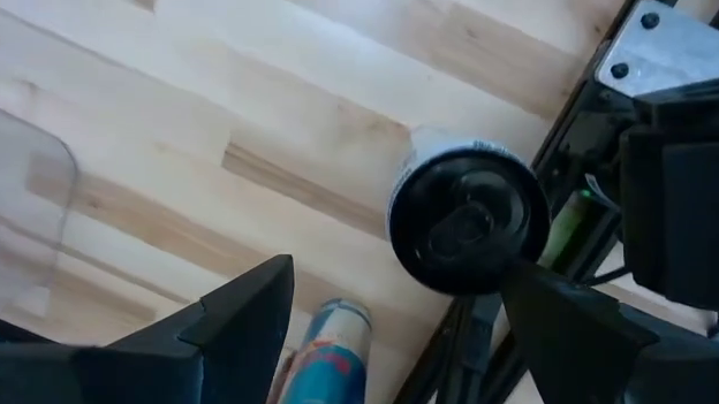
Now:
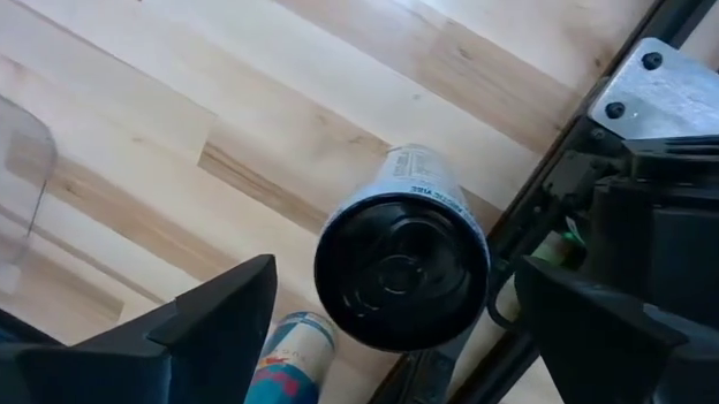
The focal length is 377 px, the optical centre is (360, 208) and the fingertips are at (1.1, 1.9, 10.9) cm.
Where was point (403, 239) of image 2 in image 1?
[470, 191]
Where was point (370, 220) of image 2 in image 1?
[438, 176]
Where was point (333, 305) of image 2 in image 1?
[408, 261]
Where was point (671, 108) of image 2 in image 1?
[671, 64]
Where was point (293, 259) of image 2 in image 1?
[323, 248]
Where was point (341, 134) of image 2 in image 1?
[360, 120]
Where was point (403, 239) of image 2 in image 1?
[471, 191]
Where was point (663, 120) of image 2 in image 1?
[665, 75]
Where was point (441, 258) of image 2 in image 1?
[506, 204]
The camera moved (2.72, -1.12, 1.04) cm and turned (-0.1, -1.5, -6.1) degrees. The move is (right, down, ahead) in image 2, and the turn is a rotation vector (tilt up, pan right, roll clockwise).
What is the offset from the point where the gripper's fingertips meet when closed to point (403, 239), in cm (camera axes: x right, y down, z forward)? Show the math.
Same point in image 1: (470, 191)
Lens distortion: small
With the camera's turn undone = (470, 191) rotated by (0.1, 1.5, 6.1) degrees = (482, 203)
Disparity in x = 482 − 403 = 79 px
Pixels from centre = 482 − 360 = 122 px
Depth = (focal length × move right − pixels from centre × move ahead) / disparity = (377 × 2.72 − 122 × 1.04) / 79 = (1025.44 − 126.88) / 79 = 898.56 / 79 = 11.4 cm
Right of the camera = (x − centre x) × depth / focal length = (403 − 360) × 11.4 / 377 = 1.3 cm
Down from the camera = (y − centre y) × depth / focal length = (239 − 208) × 11.4 / 377 = 0.9 cm
From the fingertips = (right, down, depth) − fingertips = (1.3, 0.9, 11.4) − (1.1, 1.9, 10.9) = (0.2, -1.0, 0.5) cm
If I closed now, would that point be between the fingertips? maybe
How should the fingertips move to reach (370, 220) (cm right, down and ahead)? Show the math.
Same point in image 1: (438, 176)
Lens distortion: small
With the camera's turn undone = (438, 176) rotated by (0.1, 1.5, 6.1) degrees = (451, 184)
Disparity in x = 451 − 370 = 81 px
Pixels from centre = 451 − 360 = 91 px
Depth = (focal length × move right − pixels from centre × move ahead) / disparity = (377 × 2.72 − 91 × 1.04) / 81 = (1025.44 − 94.64) / 81 = 930.8 / 81 = 11.5 cm
Right of the camera = (x − centre x) × depth / focal length = (370 − 360) × 11.5 / 377 = 0.3 cm
Down from the camera = (y − centre y) × depth / focal length = (220 − 208) × 11.5 / 377 = 0.4 cm
From the fingertips = (right, down, depth) − fingertips = (0.3, 0.4, 11.5) − (1.1, 1.9, 10.9) = (-0.8, -1.5, 0.6) cm
If I closed now, would that point be between the fingertips? maybe
